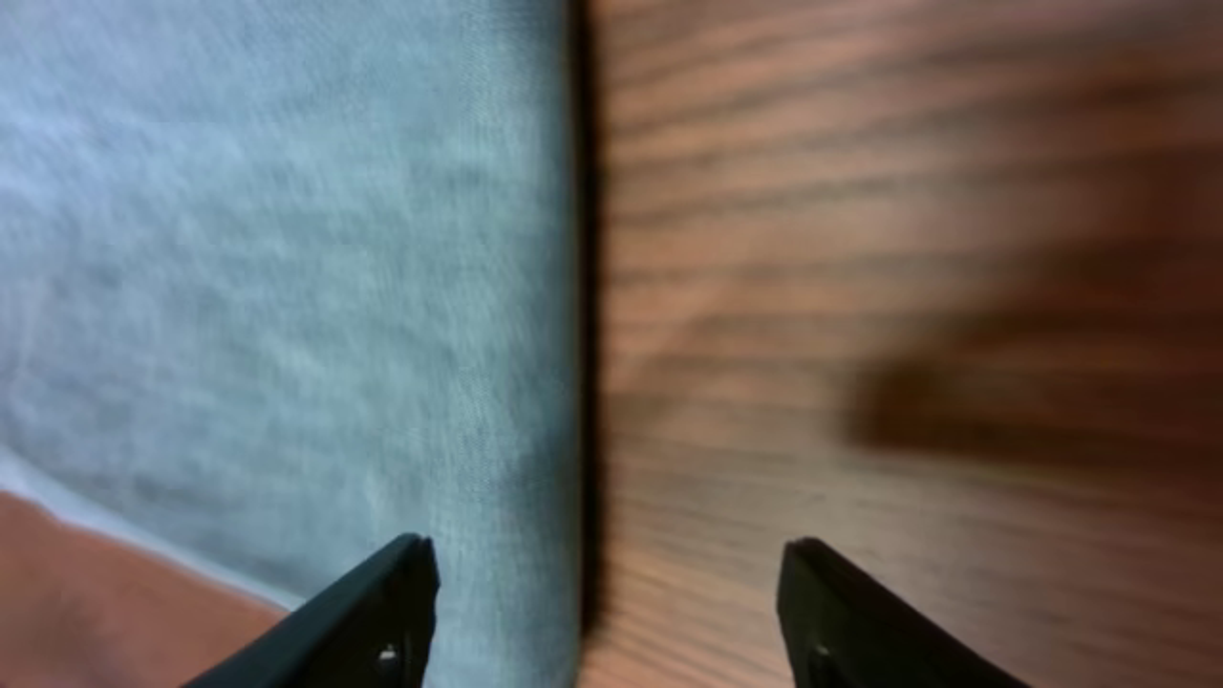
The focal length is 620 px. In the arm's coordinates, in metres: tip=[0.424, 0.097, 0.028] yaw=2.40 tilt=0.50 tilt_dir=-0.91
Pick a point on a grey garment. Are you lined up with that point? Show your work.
Grey garment: pixel (291, 283)
Where the gripper would land: (696, 454)
Gap right in the picture ≈ -0.119 m
Gap up in the picture ≈ 0.022 m
Picture right, in the arm's axes = (cos(yaw), sin(yaw)) = (cos(2.40), sin(2.40)) = (-0.737, 0.675)
Picture up, in the arm's axes = (-sin(yaw), cos(yaw)) = (-0.675, -0.737)
Move = gap right × picture right + gap up × picture up = -0.119 × (-0.737, 0.675) + 0.022 × (-0.675, -0.737) = (0.073, -0.097) m
New position = tip + move = (0.424, 0.097) + (0.073, -0.097) = (0.497, 0.000) m
Length of the move = √(0.073² + (-0.097)²) = 0.121 m
Lined up (within 0.02 m)? 0.121 ≥ 0.02, so no
